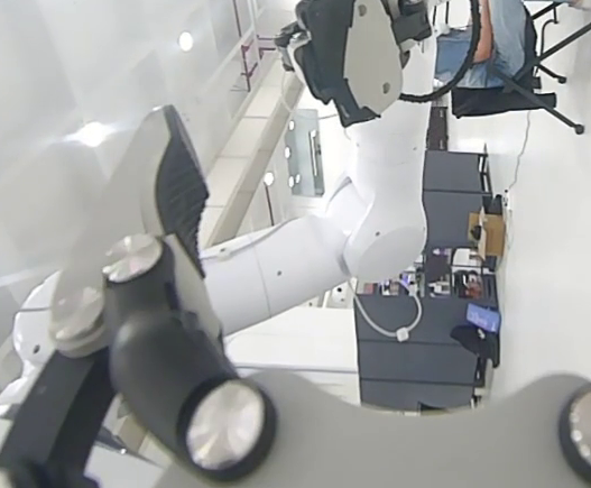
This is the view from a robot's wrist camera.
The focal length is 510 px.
Prompt: Distance from camera: which is greater, pixel 581,408 or pixel 37,311?
Response: Probably pixel 37,311.

Prompt: Distance from camera: which is greater, pixel 237,73 or pixel 101,88?
Response: Probably pixel 237,73.

Prompt: Distance from camera: which is greater, pixel 208,2 or pixel 6,164?
Response: Probably pixel 208,2.

Prompt: Give me the depth of pixel 313,171.
Response: It's roughly 6.83 m from the lens.

